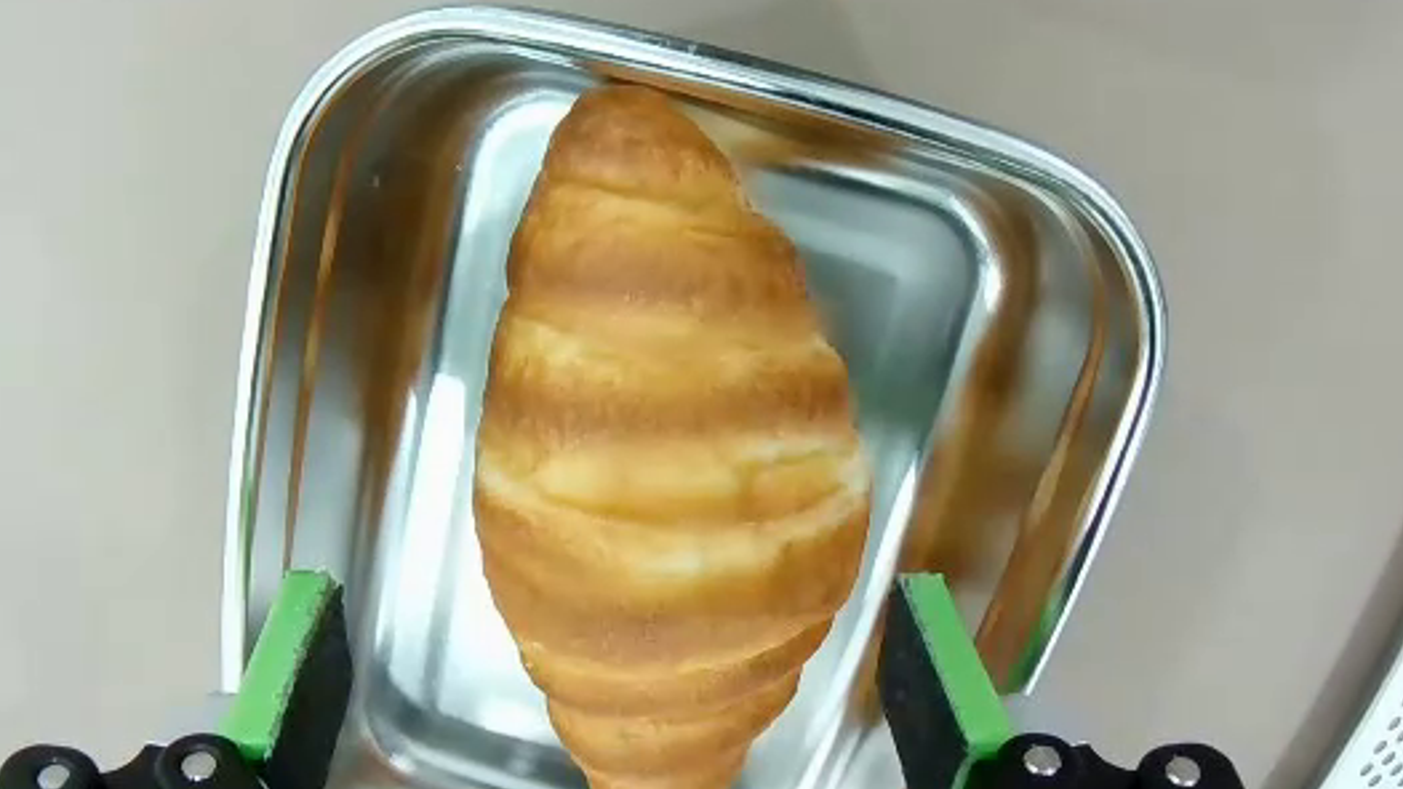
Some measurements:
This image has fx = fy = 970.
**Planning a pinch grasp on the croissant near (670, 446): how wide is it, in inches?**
2.5 in

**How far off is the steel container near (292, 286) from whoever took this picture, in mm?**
138 mm

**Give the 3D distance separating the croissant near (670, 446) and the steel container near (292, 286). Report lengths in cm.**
6.1 cm

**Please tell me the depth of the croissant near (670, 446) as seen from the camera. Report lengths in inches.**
5.6 in

